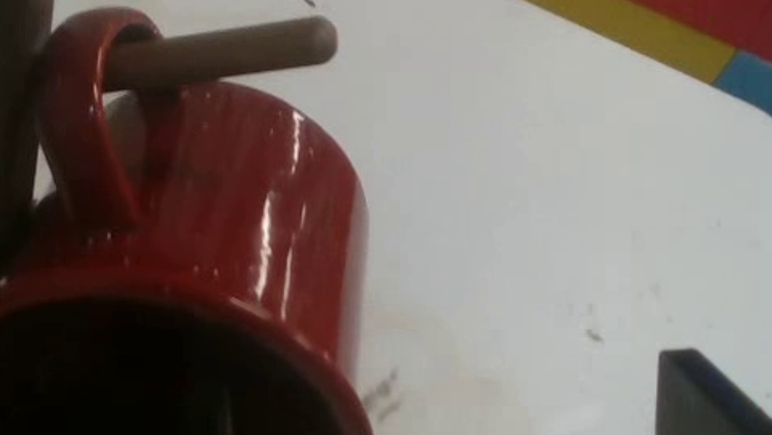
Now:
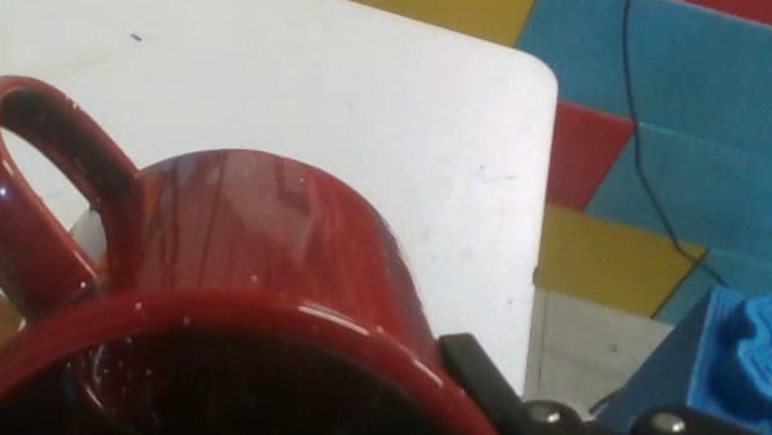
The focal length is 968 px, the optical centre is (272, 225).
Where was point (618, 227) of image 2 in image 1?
hidden
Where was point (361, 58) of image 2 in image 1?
[569, 78]
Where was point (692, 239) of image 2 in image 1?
out of view
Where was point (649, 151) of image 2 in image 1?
out of view
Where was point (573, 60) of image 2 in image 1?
hidden
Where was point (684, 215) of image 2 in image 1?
out of view
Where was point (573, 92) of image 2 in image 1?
hidden
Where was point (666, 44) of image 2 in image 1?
out of view
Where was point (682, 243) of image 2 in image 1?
out of view
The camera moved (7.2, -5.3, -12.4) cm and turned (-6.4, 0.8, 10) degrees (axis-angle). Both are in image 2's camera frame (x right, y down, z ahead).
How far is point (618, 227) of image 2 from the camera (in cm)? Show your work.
Match in image 1: hidden, so can't triangulate
Depth ~ 112.7 cm
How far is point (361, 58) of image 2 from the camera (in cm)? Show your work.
Match in image 1: (569, 78)
Lens distortion: small
Corrected for the turn = (569, 78) rotated by (6.4, -0.8, -10) degrees = (522, -84)
Parallax in x = 522 - 361 = 161 px
Pixels from centre = 522 - 272 = 250 px
Depth = (focal length * move right - pixels from centre * move ahead) / parallax = (968 * 7.2 - 250 * (-12.4)) / 161 = (6969.6 - (-3100)) / 161 = 10069.6 / 161 = 62.5 cm
